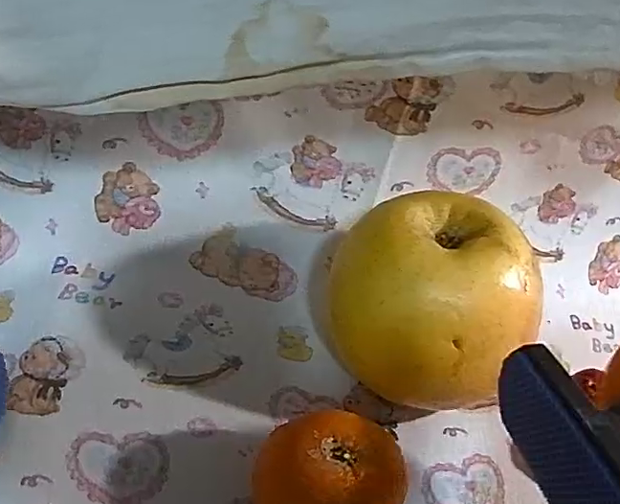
1. Compute the depth of the spot at (183, 387) in camera coordinates. Give it in m.
approx. 0.224 metres
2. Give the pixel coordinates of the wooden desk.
The camera can't see the wooden desk from here.
3. Where in the image do you see the big yellow apple, and how far from the camera (in m)?
(434, 298), 0.195 metres
